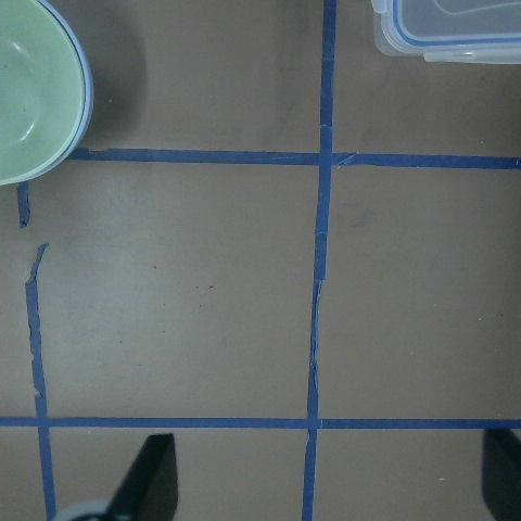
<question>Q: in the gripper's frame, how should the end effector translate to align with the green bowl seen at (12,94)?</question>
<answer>22.9 centimeters left and 16.0 centimeters up in the tool frame.</answer>
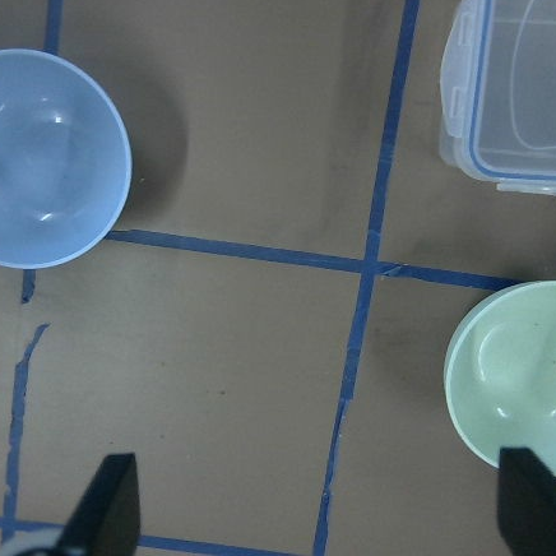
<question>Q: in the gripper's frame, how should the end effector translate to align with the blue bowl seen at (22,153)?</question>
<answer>19.0 centimeters left and 9.7 centimeters up in the tool frame.</answer>
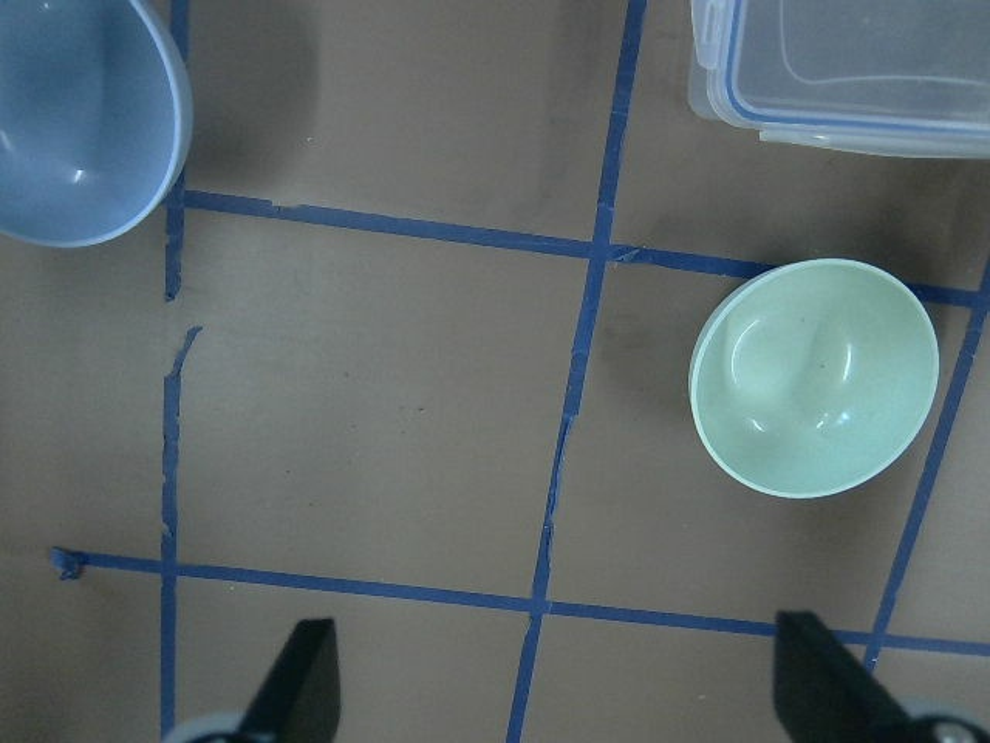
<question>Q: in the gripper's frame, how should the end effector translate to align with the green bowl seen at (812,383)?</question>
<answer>18.0 centimeters right and 1.9 centimeters up in the tool frame.</answer>
